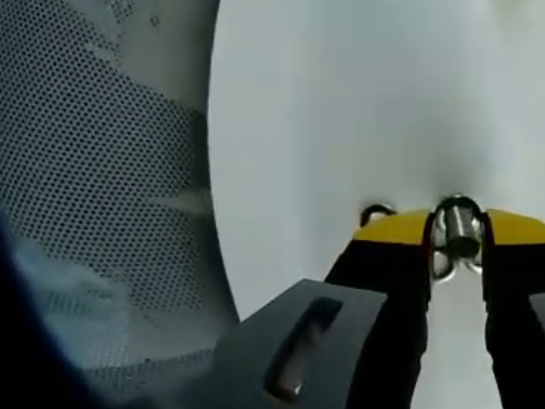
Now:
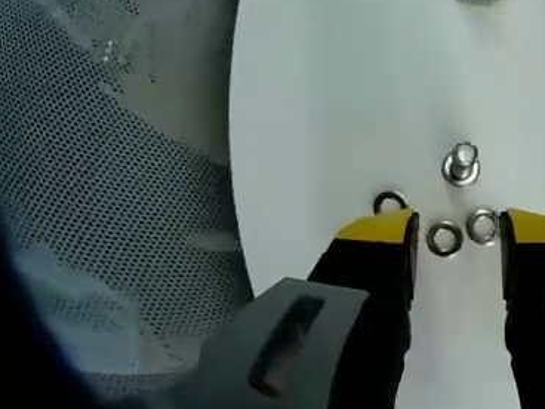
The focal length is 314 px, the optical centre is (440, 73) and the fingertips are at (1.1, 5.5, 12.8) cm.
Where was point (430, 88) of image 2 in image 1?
[439, 82]
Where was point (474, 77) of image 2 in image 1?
[493, 76]
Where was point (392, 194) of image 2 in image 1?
[379, 207]
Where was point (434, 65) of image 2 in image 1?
[447, 56]
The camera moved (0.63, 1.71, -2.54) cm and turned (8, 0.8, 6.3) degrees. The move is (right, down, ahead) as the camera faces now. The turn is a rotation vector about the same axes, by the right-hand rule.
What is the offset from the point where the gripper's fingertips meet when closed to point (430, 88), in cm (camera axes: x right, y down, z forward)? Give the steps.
Same point in image 1: (439, 82)
Lens distortion: small
Without the rotation = (439, 82) rotated by (-8, -0.8, -6.3) degrees = (438, 127)
Parallax in y = 127 - 88 = 39 px
Pixels from centre = 127 - 73 = 54 px
Depth = (focal length * move down - pixels from centre * move ahead) / parallax = (314 * 1.71 - 54 * (-2.54)) / 39 = (536.94 - (-137.16)) / 39 = 674.1 / 39 = 17.3 cm
Right of the camera = (x - centre x) * depth / focal length = (430 - 440) * 17.3 / 314 = -0.6 cm
Down from the camera = (y - centre y) * depth / focal length = (88 - 73) * 17.3 / 314 = 0.8 cm
From the fingertips = (right, down, depth) - fingertips = (-0.6, 0.8, 17.3) - (1.1, 5.5, 12.8) = (-1.7, -4.7, 4.5) cm
Between the fingers? no
